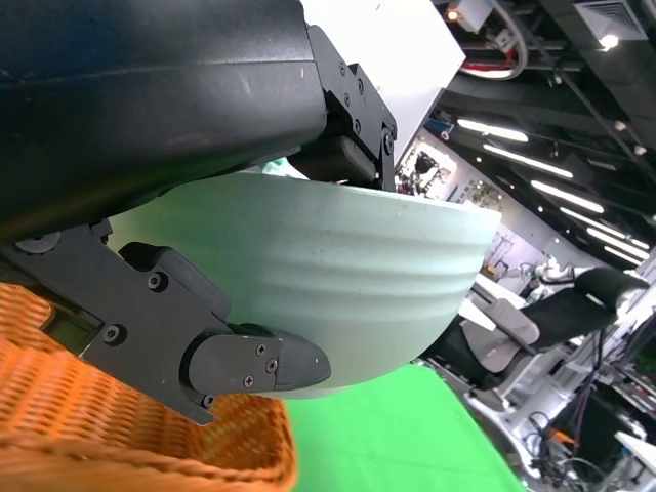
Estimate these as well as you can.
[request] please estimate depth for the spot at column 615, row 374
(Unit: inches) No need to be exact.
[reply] That's 101 inches.
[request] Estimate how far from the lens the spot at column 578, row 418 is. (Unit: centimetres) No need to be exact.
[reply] 227 centimetres or so.
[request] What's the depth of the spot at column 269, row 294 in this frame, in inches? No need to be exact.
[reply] 6 inches, roughly.
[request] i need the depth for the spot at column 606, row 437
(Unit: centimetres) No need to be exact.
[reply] The camera is 241 centimetres from the spot at column 606, row 437.
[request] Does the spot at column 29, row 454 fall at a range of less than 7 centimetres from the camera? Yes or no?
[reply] no
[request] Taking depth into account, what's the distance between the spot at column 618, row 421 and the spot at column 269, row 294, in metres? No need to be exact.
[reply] I get 3.05 metres.
